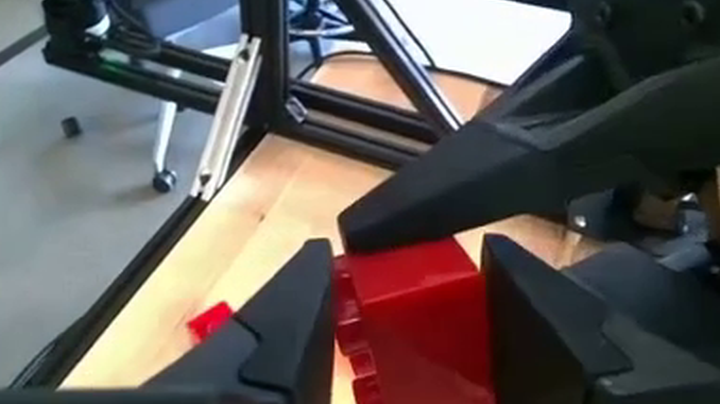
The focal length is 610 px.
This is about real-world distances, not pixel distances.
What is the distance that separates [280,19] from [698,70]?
1.528ft

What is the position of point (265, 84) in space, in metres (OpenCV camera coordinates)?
(-0.090, -0.113, 0.576)

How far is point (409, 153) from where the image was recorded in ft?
1.92

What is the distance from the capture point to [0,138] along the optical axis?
71.34 inches

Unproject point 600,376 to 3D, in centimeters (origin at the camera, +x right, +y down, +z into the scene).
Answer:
(2.4, 1.7, 6.3)

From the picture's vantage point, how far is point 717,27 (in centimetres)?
10.1

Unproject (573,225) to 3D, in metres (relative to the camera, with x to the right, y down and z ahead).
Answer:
(0.182, 0.019, 0.529)

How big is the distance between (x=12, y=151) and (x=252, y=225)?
1.57 metres

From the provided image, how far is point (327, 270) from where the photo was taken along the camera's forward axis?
91 millimetres

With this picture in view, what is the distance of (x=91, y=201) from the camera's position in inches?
65.46

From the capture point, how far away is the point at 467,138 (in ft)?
0.38

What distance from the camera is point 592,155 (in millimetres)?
104

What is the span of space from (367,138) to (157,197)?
1224mm

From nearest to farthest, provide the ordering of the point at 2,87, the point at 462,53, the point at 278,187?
the point at 278,187 < the point at 462,53 < the point at 2,87

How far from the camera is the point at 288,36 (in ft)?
1.79

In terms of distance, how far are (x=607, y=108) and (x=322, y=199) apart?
1.515 ft

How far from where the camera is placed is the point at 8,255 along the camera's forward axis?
4.962ft

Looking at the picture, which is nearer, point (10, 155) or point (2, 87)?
point (10, 155)

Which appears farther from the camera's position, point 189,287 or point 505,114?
point 189,287

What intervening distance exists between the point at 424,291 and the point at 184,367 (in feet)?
0.13

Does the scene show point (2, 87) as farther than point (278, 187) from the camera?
Yes

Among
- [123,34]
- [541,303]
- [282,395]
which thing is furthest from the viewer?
[123,34]

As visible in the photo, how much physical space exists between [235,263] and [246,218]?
5.1cm
